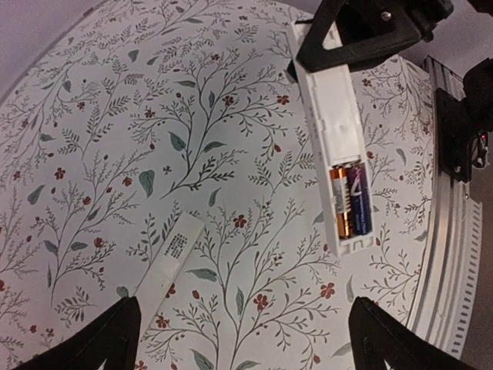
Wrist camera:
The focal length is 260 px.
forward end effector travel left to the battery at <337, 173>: 0.075 m
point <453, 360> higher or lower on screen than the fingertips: lower
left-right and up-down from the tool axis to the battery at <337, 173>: right by 0.054 m and up by 0.028 m
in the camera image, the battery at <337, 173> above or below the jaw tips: above
